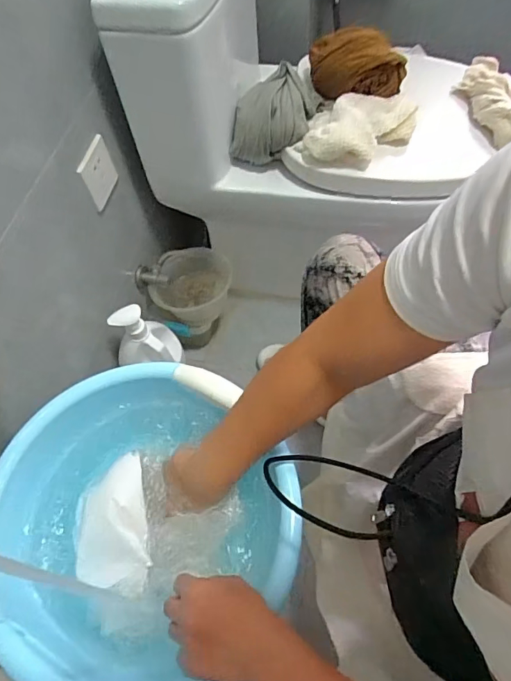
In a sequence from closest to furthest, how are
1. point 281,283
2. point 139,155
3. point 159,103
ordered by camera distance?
1. point 159,103
2. point 139,155
3. point 281,283

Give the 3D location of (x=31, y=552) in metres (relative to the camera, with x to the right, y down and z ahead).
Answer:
(-0.258, 0.244, 0.539)

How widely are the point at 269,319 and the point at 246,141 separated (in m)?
0.43

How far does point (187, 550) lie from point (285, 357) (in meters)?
0.27

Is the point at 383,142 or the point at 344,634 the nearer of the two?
the point at 344,634

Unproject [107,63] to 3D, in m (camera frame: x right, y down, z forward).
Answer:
(-0.210, -0.395, 0.648)

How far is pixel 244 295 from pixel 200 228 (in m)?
0.22

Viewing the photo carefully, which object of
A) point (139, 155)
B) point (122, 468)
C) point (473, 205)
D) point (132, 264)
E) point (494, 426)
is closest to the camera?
point (473, 205)

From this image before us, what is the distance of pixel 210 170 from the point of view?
34.60 inches

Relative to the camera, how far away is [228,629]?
0.41 metres

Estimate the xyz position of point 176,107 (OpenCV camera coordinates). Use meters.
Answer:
(-0.128, -0.381, 0.745)

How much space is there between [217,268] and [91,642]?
73.2cm

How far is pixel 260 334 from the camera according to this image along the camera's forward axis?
1.09 meters

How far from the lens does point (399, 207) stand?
31.22 inches

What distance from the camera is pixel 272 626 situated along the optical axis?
40.7 cm

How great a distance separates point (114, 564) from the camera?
0.53 meters

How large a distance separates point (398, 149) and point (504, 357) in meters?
0.58

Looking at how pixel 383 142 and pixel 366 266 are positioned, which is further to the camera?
pixel 383 142

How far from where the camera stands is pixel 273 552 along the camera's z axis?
49.0 cm

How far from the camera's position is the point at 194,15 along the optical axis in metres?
0.65

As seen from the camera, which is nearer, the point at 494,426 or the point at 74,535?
the point at 494,426

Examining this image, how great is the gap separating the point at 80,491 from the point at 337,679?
36.0 cm

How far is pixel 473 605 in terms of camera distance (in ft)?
0.98
